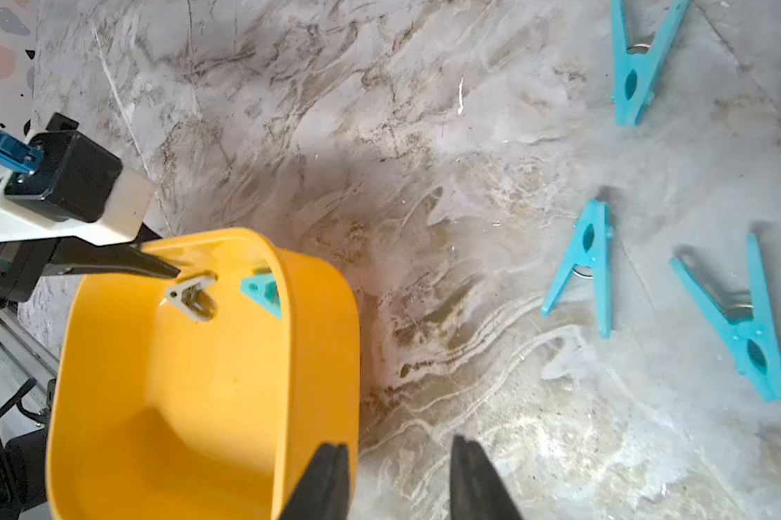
Would you disagree or agree that, from the camera's view, the edge-up teal clothespin at [635, 66] is not on the gripper's right?
Answer:
Disagree.
Is there more horizontal room between the edge-up teal clothespin at [635, 66] and the left edge of the photo than between it and the right edge?
Answer:
Yes.
